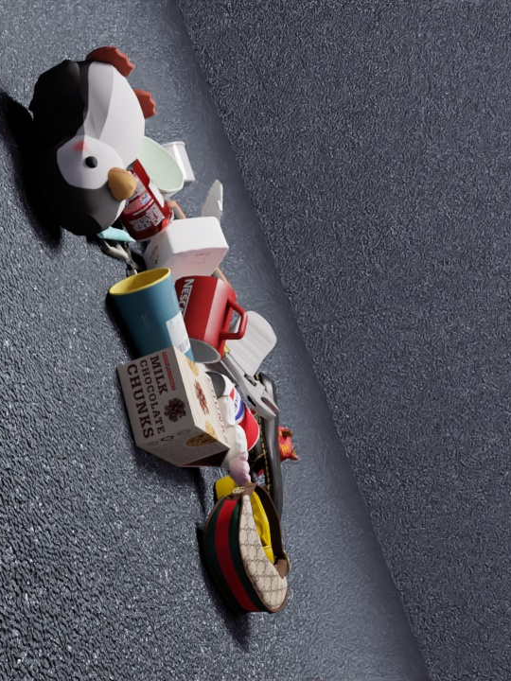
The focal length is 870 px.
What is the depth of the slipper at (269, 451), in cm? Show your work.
Edge pixels: (269, 378), (278, 514)
Real size across the line of sight ≈ 21.0 cm
Size in the image = √((278 − 269)² + (514 − 378)²) = 136 px
Distance = focal length × real size ÷ size in the image = 870 × 21.0 ÷ 136 = 134.3 cm
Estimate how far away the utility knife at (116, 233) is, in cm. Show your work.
Edge pixels: (96, 235), (135, 240)
Real size across the line of sight ≈ 5.0 cm
Size in the image = √((135 − 96)² + (240 − 235)²) = 39 px
Distance = focal length × real size ÷ size in the image = 870 × 5.0 ÷ 39 = 111.5 cm
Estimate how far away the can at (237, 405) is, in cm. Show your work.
Edge pixels: (208, 369), (254, 445)
Real size across the line of sight ≈ 12.6 cm
Size in the image = √((254 − 208)² + (445 − 369)²) = 89 px
Distance = focal length × real size ÷ size in the image = 870 × 12.6 ÷ 89 = 123.2 cm
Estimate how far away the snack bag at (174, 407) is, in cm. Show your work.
Edge pixels: (156, 351), (199, 467)
Real size across the line of sight ≈ 14.8 cm
Size in the image = √((199 − 156)² + (467 − 351)²) = 124 px
Distance = focal length × real size ÷ size in the image = 870 × 14.8 ÷ 124 = 103.8 cm
